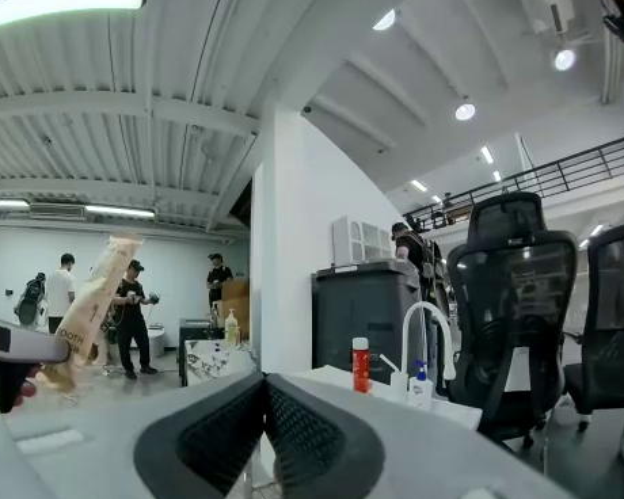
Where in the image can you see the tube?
(91,305)

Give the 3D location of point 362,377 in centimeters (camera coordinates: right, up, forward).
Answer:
(20.9, -47.5, 69.7)

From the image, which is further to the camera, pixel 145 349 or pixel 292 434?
pixel 145 349

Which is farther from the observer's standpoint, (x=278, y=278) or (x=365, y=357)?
(x=278, y=278)

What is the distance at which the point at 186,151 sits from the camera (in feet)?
6.76

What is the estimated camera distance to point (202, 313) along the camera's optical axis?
11.940 ft

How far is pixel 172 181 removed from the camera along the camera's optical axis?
255.6 cm

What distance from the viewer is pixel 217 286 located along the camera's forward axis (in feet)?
11.05

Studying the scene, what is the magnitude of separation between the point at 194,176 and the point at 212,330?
2.15 m

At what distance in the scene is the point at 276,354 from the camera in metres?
1.02

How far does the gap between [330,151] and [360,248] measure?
1724 mm

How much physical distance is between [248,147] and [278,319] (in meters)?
1.74

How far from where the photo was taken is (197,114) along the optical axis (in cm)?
151.1

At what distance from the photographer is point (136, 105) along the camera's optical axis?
3.822 ft

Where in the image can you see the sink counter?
(315, 377)

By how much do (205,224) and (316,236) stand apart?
256.8 cm

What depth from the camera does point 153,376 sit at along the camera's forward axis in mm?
1971

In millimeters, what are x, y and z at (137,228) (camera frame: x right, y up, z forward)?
(-3353, 508, 3145)

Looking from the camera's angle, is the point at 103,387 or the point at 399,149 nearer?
the point at 103,387
